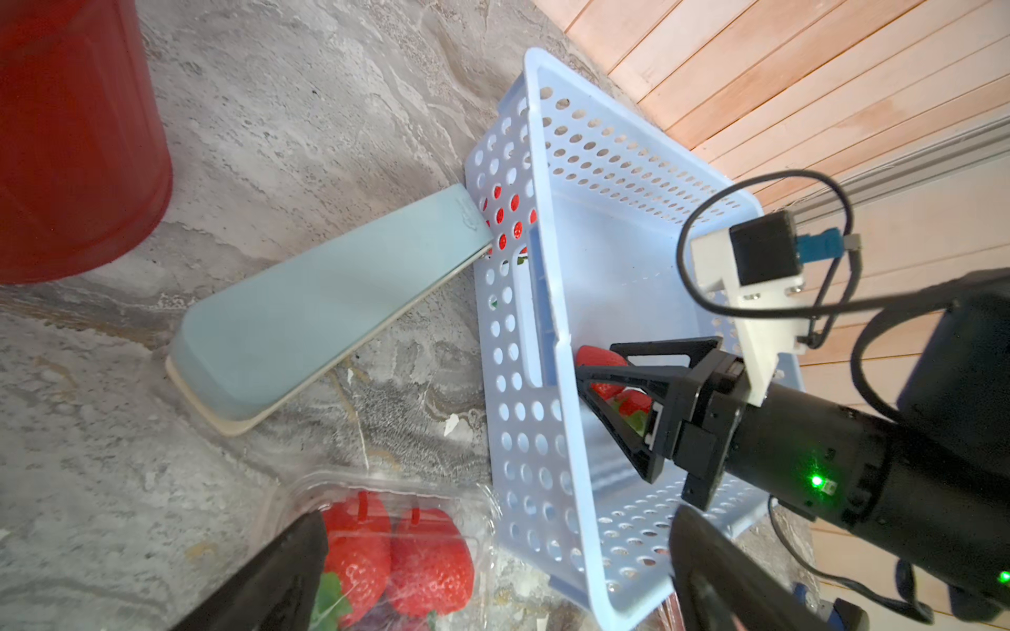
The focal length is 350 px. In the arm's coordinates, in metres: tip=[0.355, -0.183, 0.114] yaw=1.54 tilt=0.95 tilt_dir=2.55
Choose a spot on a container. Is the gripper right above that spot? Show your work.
Container: pixel (584, 187)
Spot straight below the gripper: (373, 485)
Error right in the image ≈ 0.144 m
Error up in the image ≈ 0.204 m
Image right, in the arm's axes = (cos(yaw), sin(yaw)) = (cos(1.54), sin(1.54)) = (0.031, 1.000)
Image up, in the arm's axes = (-sin(yaw), cos(yaw)) = (-1.000, 0.031)
Move = error right × image right + error up × image up = 0.144 × (0.031, 1.000) + 0.204 × (-1.000, 0.031) = (-0.200, 0.150) m
Target = tip + move = (0.355, -0.183) + (-0.200, 0.150) = (0.155, -0.033) m
Distance to move = √((-0.200)² + 0.150²) = 0.250 m
Lined up (within 0.02 m)? 0.250 ≥ 0.02, so no
